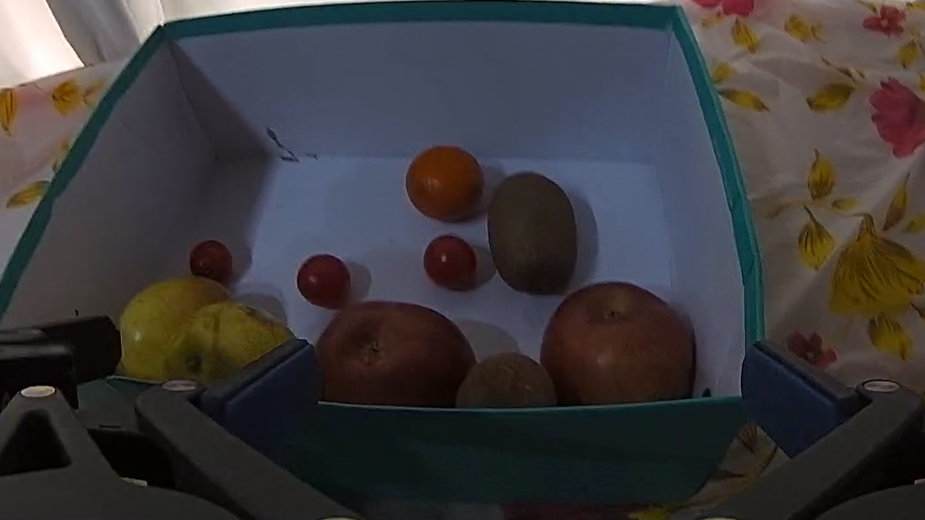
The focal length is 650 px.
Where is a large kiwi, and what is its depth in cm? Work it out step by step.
Pixel: (533, 230)
Edge pixels: (532, 171), (532, 295)
Apparent span = 295 - 171 = 124 px
Real span ≈ 6.4 cm
Distance = focal length * real span / apparent span = 650 * 6.4 / 124 = 33.5 cm
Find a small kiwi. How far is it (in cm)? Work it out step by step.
Pixel: (504, 382)
Edge pixels: (463, 382), (550, 379)
Apparent span = sqrt((550 - 463)^2 + (382 - 379)^2) = 87 px
Real span ≈ 3.1 cm
Distance = focal length * real span / apparent span = 650 * 3.1 / 87 = 23.2 cm
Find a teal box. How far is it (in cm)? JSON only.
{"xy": [422, 10], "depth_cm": 31.7}
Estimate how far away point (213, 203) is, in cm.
36.8
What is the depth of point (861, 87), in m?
0.43
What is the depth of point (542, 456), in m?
0.20
